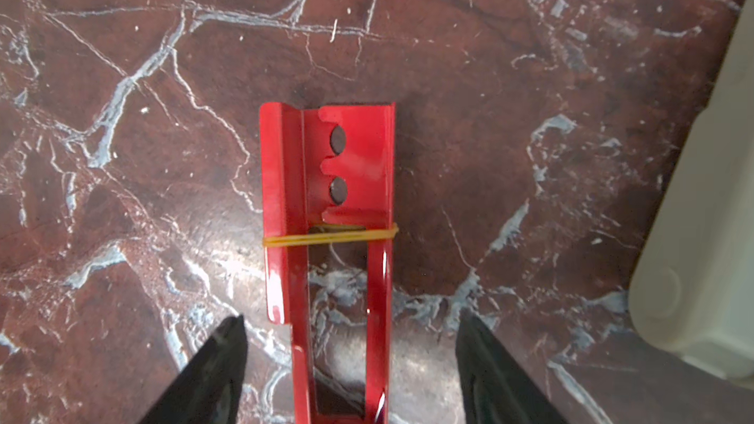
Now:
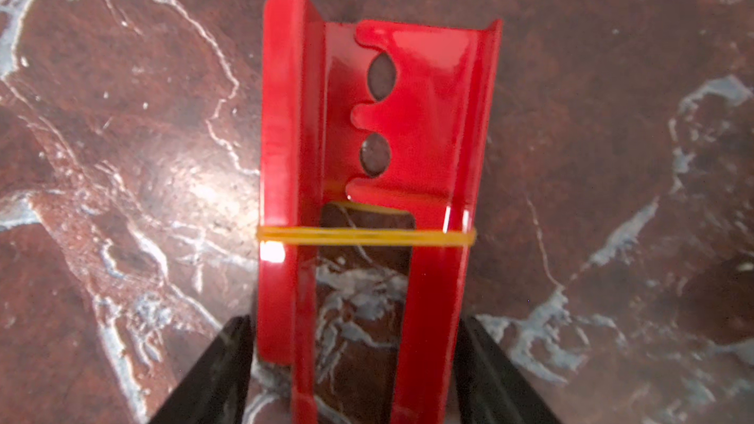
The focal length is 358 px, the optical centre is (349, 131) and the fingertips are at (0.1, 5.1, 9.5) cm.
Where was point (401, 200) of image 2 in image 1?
[357, 218]
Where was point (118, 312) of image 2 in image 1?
[177, 319]
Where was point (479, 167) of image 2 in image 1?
[396, 189]
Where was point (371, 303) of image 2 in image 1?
[347, 294]
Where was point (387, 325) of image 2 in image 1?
[359, 309]
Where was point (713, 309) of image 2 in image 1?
[580, 274]
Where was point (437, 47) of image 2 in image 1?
[367, 119]
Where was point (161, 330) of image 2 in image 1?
[207, 329]
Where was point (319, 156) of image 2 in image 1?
[303, 194]
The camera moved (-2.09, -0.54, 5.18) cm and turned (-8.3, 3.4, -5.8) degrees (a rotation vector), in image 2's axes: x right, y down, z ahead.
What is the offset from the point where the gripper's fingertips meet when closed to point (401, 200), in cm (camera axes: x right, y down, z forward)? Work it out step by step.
Match in image 1: (357, 218)
Lens distortion: small
Without the rotation = (357, 218) rotated by (8.3, -3.4, 5.8) degrees = (330, 164)
Shift in x = 330 - 401 = -71 px
Pixels from centre = 330 - 349 = -19 px
Depth = (focal length * move right - pixels from centre * move ahead) / shift = (358 * (-2.09) - (-19) * 5.18) / (-71) = (-748.22 - (-98.42)) / (-71) = -649.8 / (-71) = 9.2 cm
Right of the camera: about 1.3 cm
Down from the camera: about 1.6 cm
From the fingertips = (right, down, depth) - fingertips = (1.3, 1.6, 9.2) - (0.1, 5.1, 9.5) = (1.2, -3.5, -0.3) cm
If I closed now, would that point be between the fingertips? no
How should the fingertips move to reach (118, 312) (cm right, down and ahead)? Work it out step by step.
Match in image 1: (177, 319)
Lens distortion: small
Without the rotation = (177, 319) rotated by (8.3, -3.4, 5.8) degrees = (146, 243)
Shift in y = 243 - 312 = -69 px
Pixels from centre = 243 - 131 = 112 px
Depth = (focal length * move down - pixels from centre * move ahead) / shift = (358 * (-0.54) - 112 * 5.18) / (-69) = (-193.32 - 580.16) / (-69) = -773.48 / (-69) = 11.2 cm
Right of the camera: about -7.2 cm
Down from the camera: about 5.3 cm
From the fingertips = (right, down, depth) - fingertips = (-7.2, 5.3, 11.2) - (0.1, 5.1, 9.5) = (-7.3, 0.2, 1.7) cm
If I closed now, would that point be between the fingertips? no
